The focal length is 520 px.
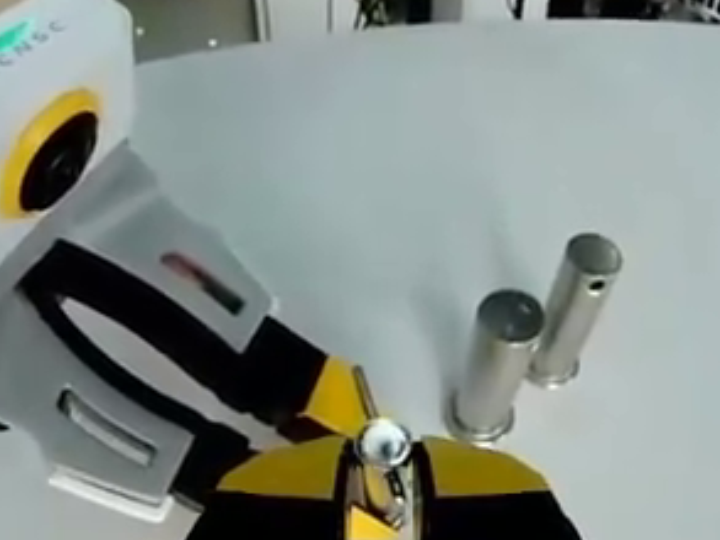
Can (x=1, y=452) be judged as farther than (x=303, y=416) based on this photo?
Yes

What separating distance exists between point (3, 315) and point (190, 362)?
0.182 ft

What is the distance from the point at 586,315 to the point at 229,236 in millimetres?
172

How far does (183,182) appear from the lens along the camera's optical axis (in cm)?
29.0

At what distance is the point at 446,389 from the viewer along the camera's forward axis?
198 mm

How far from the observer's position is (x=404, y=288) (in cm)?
23.3

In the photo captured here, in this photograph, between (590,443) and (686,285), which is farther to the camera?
(686,285)

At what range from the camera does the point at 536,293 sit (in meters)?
0.228

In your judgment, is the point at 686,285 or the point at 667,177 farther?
the point at 667,177

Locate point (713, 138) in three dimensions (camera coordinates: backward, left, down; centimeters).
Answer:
(-32.0, -26.9, -9.1)

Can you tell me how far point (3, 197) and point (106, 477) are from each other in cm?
6.8

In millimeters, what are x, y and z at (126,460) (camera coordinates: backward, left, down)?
(-109, 55, 46)

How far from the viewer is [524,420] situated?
18.6 cm

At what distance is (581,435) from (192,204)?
0.223m

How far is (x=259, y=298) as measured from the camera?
0.485 ft

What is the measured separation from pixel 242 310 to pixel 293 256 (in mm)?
106

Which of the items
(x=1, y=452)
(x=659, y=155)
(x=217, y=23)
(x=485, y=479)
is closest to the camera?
(x=485, y=479)

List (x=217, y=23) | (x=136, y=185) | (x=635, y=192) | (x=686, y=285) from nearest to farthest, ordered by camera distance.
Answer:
(x=136, y=185) < (x=686, y=285) < (x=635, y=192) < (x=217, y=23)

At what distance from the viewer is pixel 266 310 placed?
0.148m

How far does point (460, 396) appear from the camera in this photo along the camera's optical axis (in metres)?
0.173

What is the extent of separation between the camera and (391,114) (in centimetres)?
33.8

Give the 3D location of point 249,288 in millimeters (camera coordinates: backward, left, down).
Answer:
(-148, 32, 6)

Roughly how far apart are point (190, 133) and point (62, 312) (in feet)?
0.778
